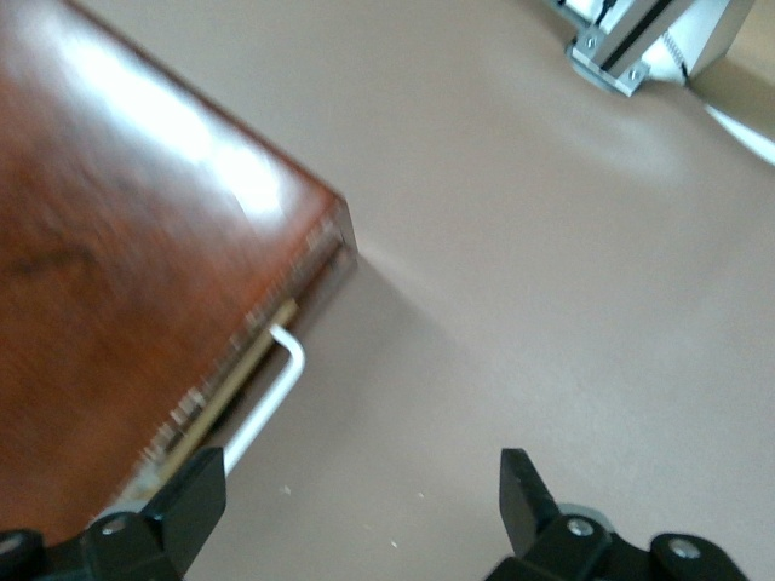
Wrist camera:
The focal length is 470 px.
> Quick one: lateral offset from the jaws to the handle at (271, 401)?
70mm to the left
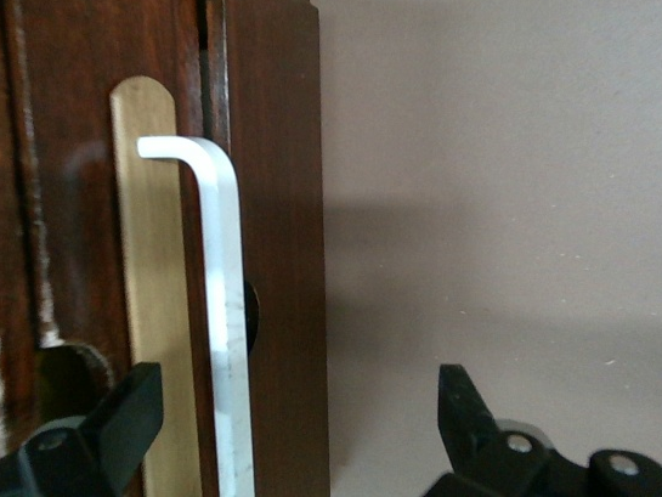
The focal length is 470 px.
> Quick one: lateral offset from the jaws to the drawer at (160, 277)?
50mm to the left
